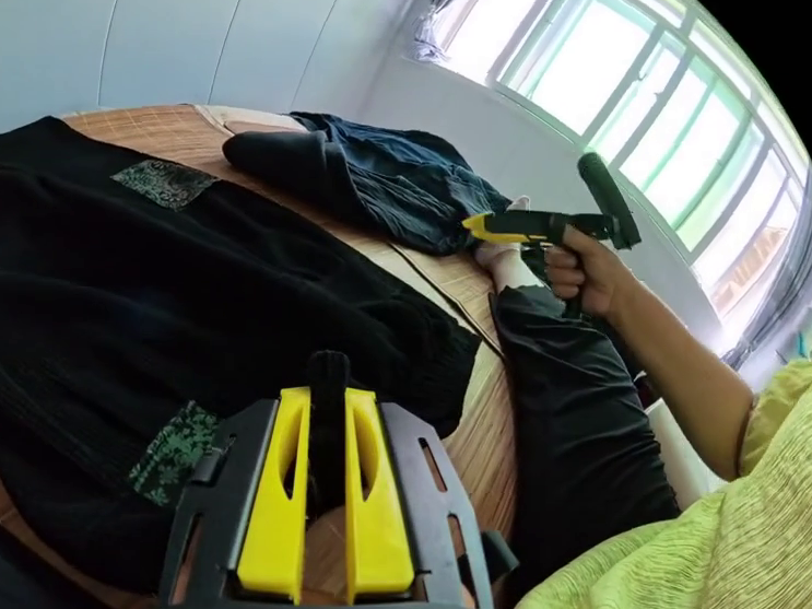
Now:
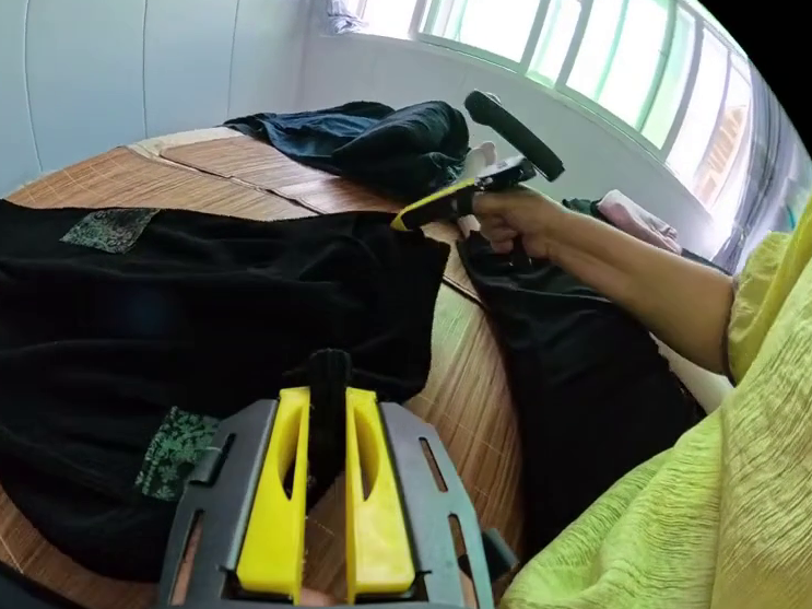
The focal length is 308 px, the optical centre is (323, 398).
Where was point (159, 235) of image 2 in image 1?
[213, 204]
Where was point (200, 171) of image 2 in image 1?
hidden
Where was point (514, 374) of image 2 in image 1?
[521, 430]
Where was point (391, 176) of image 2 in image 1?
[441, 213]
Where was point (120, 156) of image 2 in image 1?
[185, 114]
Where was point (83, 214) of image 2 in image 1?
[140, 159]
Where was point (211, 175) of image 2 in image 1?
hidden
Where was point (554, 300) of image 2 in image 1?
[573, 371]
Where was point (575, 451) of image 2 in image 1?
[568, 513]
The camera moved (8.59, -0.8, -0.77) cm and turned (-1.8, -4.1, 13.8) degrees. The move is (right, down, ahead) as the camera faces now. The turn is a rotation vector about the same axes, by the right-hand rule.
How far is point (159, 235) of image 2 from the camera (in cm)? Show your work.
Same point in image 1: (213, 204)
Lens distortion: too large to triangulate
Depth by eye ≈ 61.2 cm
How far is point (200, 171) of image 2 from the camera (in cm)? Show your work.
Same point in image 1: hidden, so can't triangulate
Depth by eye ≈ 89.9 cm
